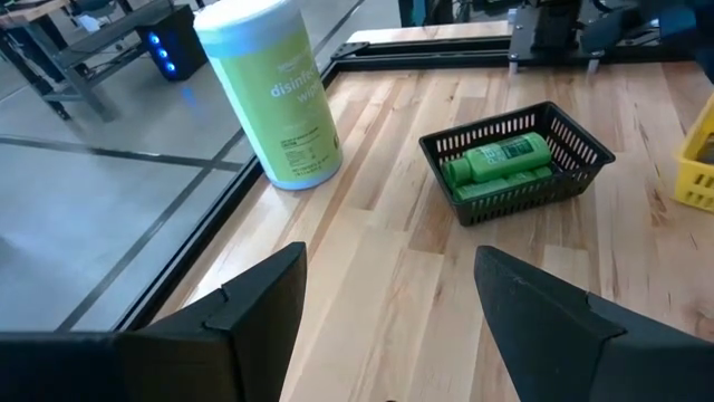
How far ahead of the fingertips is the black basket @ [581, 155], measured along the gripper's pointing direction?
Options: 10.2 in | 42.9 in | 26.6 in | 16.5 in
10.2 in
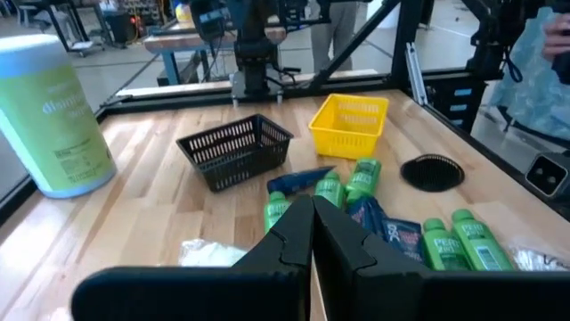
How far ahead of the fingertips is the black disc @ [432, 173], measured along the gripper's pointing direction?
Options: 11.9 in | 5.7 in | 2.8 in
11.9 in
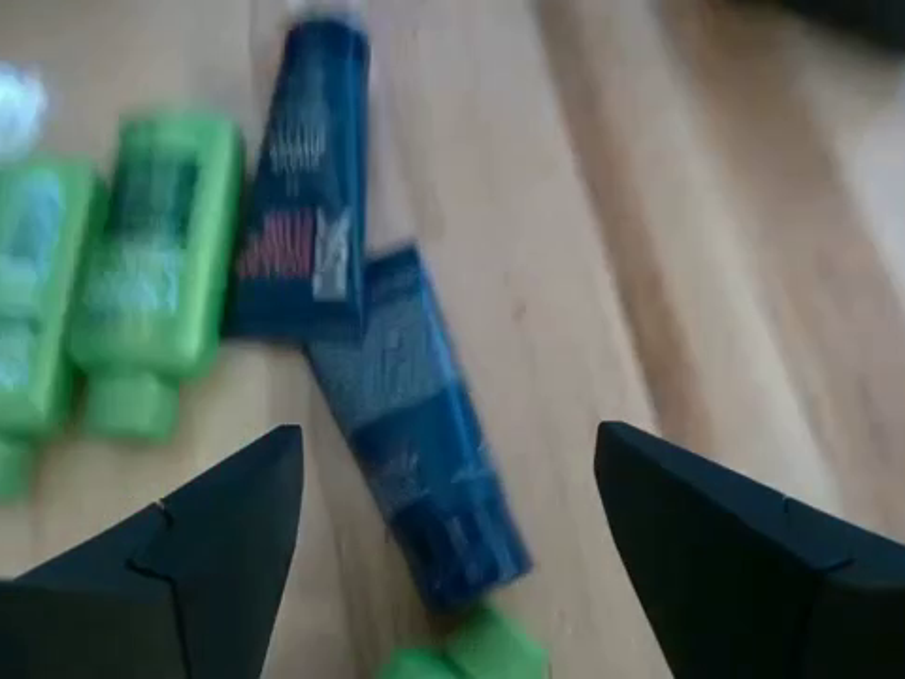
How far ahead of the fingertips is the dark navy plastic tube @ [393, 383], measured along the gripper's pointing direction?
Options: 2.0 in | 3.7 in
2.0 in
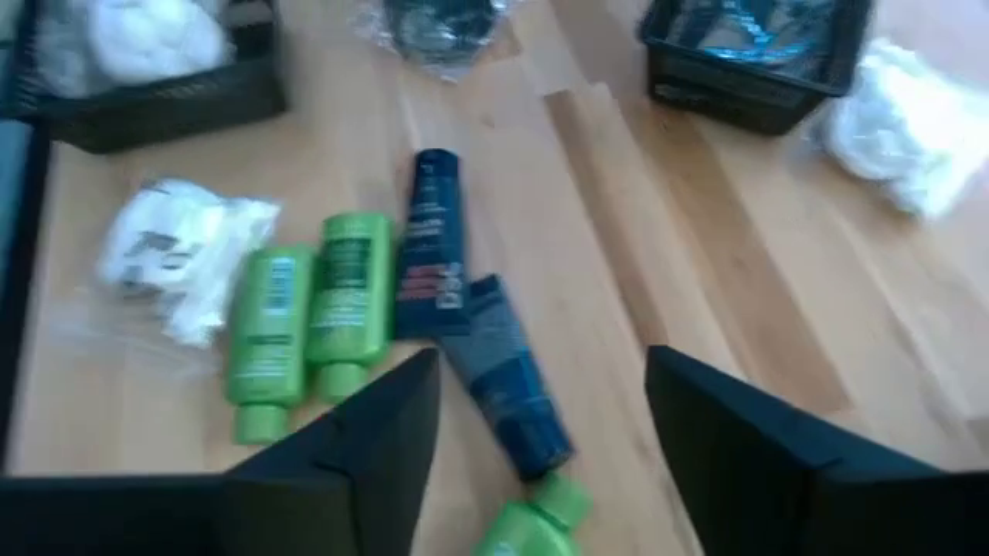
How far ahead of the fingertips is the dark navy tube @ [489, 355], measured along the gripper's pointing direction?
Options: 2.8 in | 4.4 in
4.4 in
